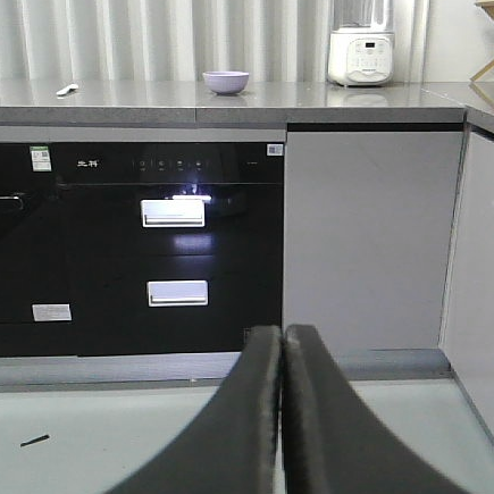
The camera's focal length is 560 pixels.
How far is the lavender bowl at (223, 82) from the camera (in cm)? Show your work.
True span ~ 11.1 cm
Edge pixels: (206, 82), (245, 82)
Span in the image = 245 - 206 = 39 px
Depth = focal length * true span / span in the image = 560 * 11.1 / 39 = 159.4 cm
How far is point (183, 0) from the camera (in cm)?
188.7
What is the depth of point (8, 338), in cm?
158.9
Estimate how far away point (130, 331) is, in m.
1.610
